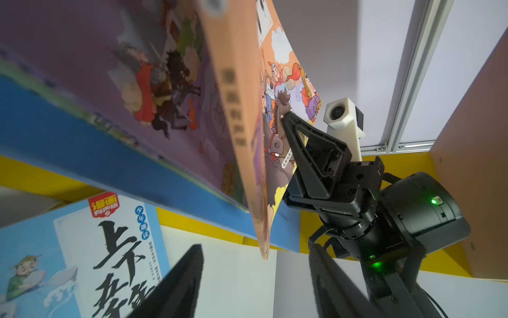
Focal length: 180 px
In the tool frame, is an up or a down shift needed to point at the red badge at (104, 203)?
Shift down.
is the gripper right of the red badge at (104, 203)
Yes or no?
yes
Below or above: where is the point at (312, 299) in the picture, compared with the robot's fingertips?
In the picture, the point at (312, 299) is below the robot's fingertips.
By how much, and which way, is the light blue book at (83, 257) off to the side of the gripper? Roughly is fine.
0.15 m to the left, approximately.
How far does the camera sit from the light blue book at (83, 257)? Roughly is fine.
The depth is 0.16 m.
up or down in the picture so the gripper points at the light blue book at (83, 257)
Needs to go down.
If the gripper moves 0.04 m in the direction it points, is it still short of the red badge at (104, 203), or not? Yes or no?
yes
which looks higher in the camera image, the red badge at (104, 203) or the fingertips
The red badge at (104, 203) is higher in the camera image.
